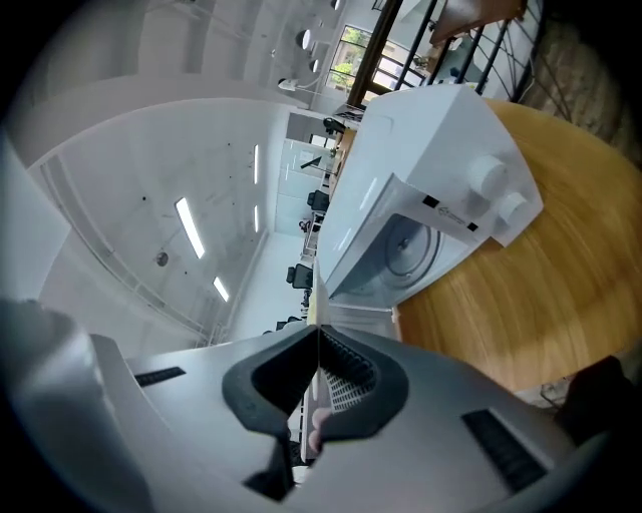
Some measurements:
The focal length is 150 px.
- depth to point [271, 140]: 4.174m.
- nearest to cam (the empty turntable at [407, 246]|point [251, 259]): The empty turntable at [407, 246].
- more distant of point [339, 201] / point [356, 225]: Point [339, 201].
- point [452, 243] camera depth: 0.237m.
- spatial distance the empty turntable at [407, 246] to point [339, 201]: 0.220m.
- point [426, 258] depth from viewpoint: 0.297m.
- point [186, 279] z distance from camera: 2.868m.
